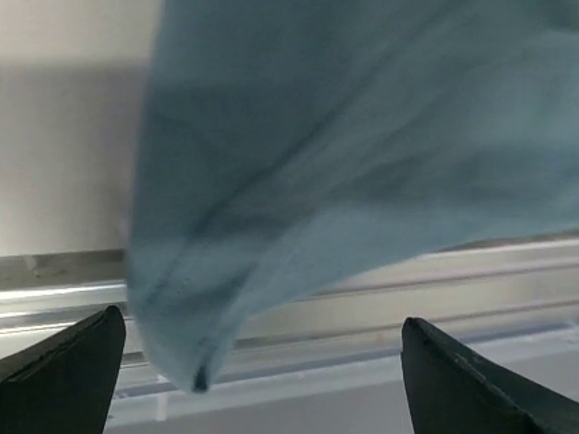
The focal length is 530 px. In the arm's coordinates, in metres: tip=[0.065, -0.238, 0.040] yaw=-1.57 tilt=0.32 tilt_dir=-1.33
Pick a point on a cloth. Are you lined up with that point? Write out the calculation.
Cloth: at (369, 102)
Spot straight below the gripper: (233, 244)
Offset right in the image ≈ 0.042 m
Offset up in the image ≈ 0.045 m
Image right, in the arm's axes = (cos(yaw), sin(yaw)) = (cos(-1.57), sin(-1.57)) = (0.001, -1.000)
Image up, in the arm's axes = (-sin(yaw), cos(yaw)) = (1.000, 0.001)
Move = offset right × image right + offset up × image up = 0.042 × (0.001, -1.000) + 0.045 × (1.000, 0.001) = (0.045, -0.042) m
Target = tip + move = (0.065, -0.238) + (0.045, -0.042) = (0.110, -0.280) m
Distance to move = √(0.045² + (-0.042)²) = 0.062 m
Lined up (within 0.02 m)? 0.062 ≥ 0.02, so no
